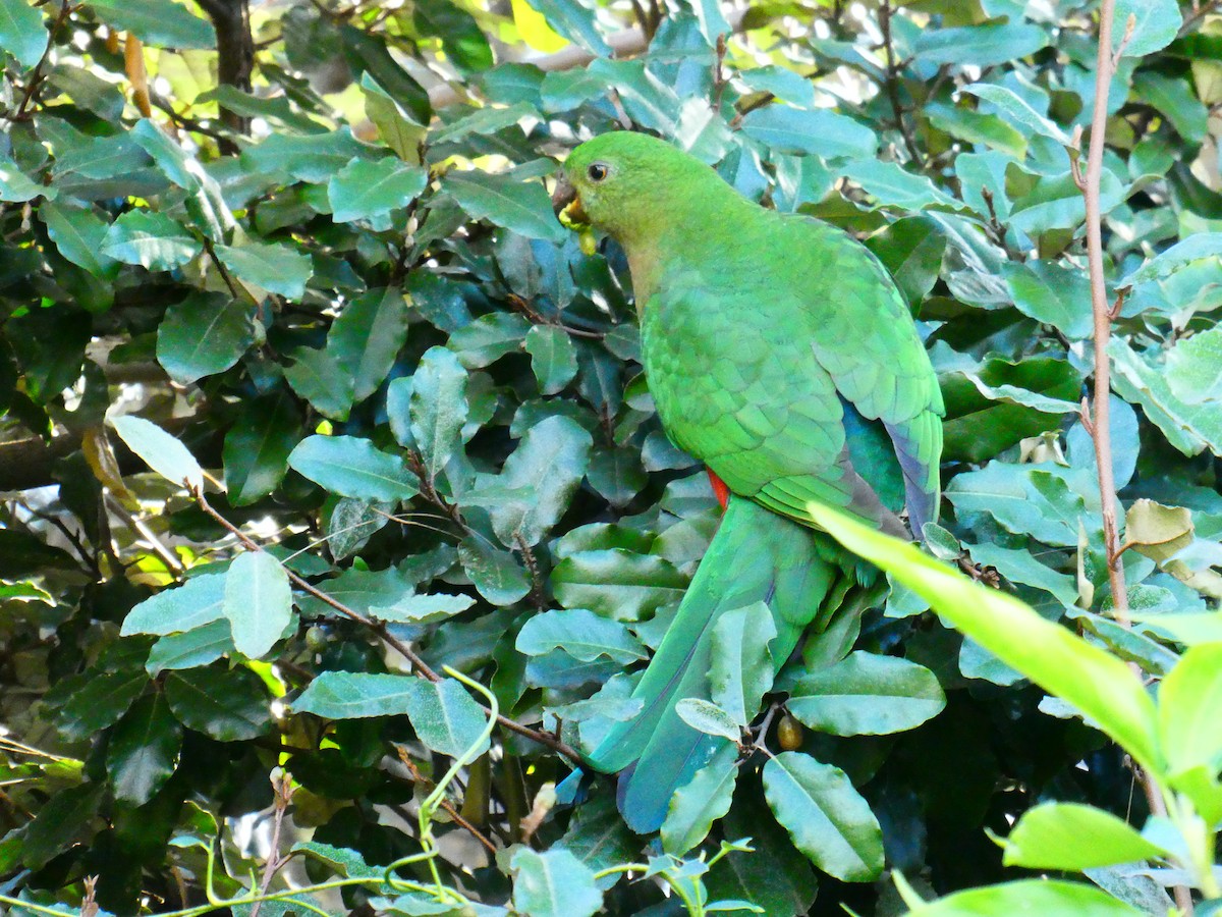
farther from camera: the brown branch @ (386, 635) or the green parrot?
the green parrot
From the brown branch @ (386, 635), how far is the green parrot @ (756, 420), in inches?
9.7 inches
